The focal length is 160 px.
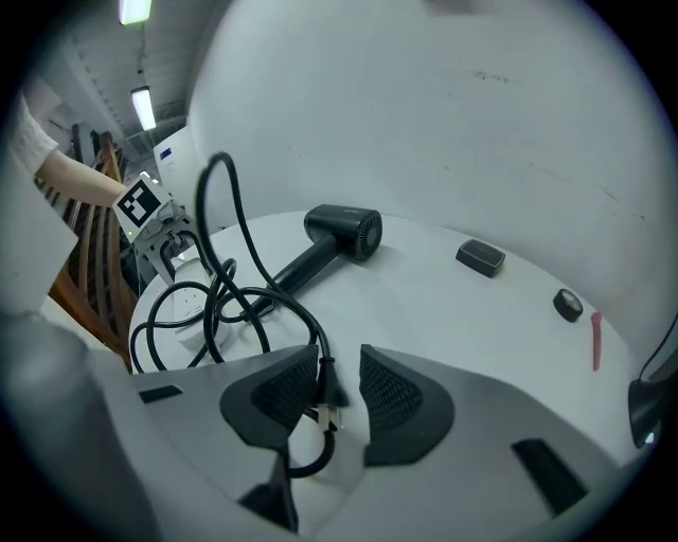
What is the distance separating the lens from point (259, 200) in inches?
33.76

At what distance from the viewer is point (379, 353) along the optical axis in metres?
0.092

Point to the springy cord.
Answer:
(228, 213)

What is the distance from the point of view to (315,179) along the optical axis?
0.488m

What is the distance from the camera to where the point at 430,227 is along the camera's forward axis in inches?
12.17

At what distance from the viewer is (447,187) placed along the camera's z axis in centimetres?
26.0

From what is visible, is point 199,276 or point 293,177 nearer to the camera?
point 199,276

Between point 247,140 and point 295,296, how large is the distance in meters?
0.953

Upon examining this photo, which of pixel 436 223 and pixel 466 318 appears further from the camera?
pixel 436 223

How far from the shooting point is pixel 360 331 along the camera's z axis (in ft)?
0.449

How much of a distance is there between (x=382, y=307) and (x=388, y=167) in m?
0.326

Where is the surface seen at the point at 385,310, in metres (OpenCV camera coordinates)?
(0.048, 0.042, 0.153)

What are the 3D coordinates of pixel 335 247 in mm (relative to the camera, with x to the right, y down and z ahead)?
(-3, -29, 218)

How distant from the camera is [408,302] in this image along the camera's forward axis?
0.158 metres

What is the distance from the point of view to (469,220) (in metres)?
0.258

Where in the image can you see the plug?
(325, 382)

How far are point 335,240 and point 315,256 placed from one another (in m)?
0.038

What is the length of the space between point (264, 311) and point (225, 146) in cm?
143.8

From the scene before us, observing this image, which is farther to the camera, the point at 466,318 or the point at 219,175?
the point at 219,175
